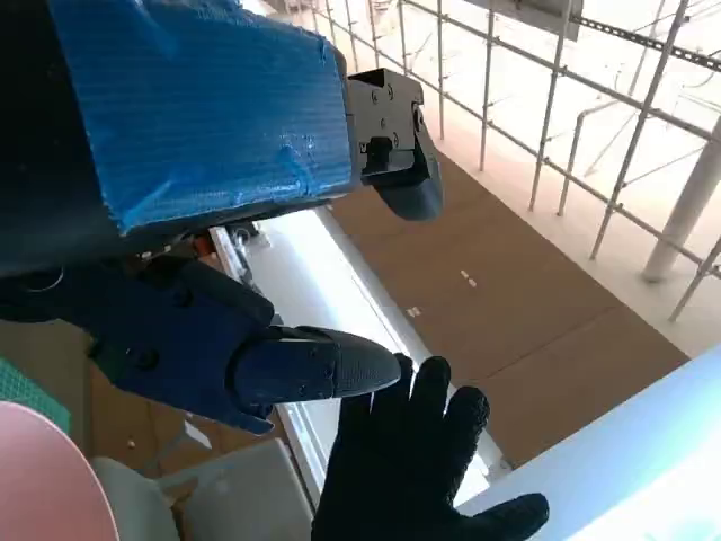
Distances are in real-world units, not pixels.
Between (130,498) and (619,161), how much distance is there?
9.600 feet

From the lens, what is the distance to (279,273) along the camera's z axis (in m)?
2.919

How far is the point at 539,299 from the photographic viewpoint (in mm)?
2116

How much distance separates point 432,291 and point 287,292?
967 millimetres

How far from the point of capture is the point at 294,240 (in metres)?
3.117

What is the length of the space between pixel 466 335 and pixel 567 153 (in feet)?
5.310

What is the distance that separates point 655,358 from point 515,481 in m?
1.218

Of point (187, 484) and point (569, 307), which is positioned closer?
point (187, 484)

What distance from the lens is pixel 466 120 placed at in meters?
3.557

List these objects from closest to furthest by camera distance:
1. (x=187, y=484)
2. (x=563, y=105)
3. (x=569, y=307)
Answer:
(x=187, y=484) < (x=569, y=307) < (x=563, y=105)

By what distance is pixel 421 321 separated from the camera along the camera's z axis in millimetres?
2185

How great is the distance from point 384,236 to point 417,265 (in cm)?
31.3

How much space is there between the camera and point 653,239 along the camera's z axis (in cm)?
256.4

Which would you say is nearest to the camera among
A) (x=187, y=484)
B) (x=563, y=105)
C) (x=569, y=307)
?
(x=187, y=484)

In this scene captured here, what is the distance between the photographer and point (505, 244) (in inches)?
94.08

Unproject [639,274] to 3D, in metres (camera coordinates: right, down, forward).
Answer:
(1.586, 0.006, 2.480)

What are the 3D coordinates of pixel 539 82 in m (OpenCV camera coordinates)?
(1.207, -1.279, 2.943)

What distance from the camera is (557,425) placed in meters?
1.718

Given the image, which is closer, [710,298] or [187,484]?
[187,484]

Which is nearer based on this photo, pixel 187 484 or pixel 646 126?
pixel 187 484

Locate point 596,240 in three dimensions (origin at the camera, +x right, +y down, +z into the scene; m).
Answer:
(1.438, -0.199, 2.661)

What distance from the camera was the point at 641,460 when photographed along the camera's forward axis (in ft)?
3.167

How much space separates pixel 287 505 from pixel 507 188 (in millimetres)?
2626
